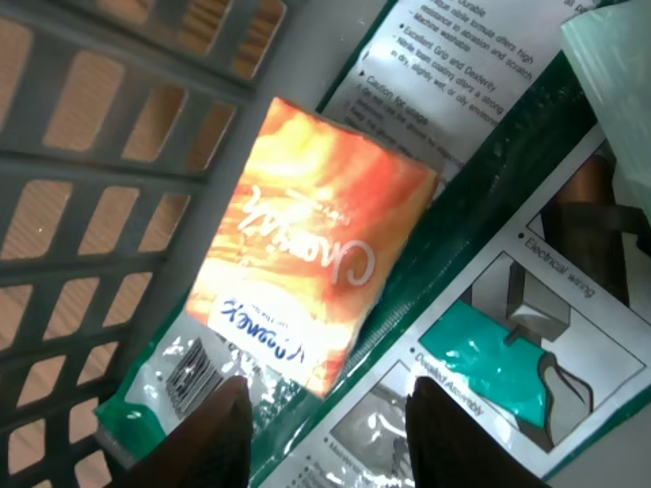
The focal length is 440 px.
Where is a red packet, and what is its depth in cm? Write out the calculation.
Position in the image: (331, 194)
Opposite edges: (250, 353), (360, 134)
Apparent size = sqrt((360 - 250)^2 + (353 - 134)^2) = 245 px
Real size ≈ 7.2 cm
Distance = focal length * real size / apparent size = 440 * 7.2 / 245 = 12.9 cm
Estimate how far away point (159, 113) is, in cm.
12.9
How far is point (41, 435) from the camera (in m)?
0.17
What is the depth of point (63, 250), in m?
0.13
